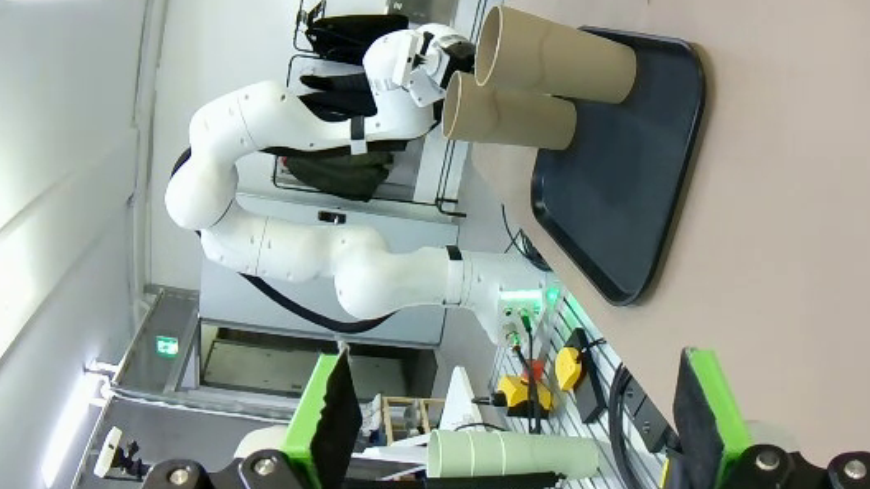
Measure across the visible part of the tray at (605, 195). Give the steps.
Real size ~ 26.5 cm
Edge pixels: (578, 267), (657, 38)
Size in the image = sqrt((657 - 578)**2 + (267 - 38)**2) = 242 px
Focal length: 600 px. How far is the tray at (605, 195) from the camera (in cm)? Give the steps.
Depth = focal length * real size / size in the image = 600 * 26.5 / 242 = 65.7 cm
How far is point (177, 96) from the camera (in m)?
3.867
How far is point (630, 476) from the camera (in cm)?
75.8
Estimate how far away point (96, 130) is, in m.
2.939
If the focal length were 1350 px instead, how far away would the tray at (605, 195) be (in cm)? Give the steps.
Depth = focal length * real size / size in the image = 1350 * 26.5 / 242 = 147.8 cm
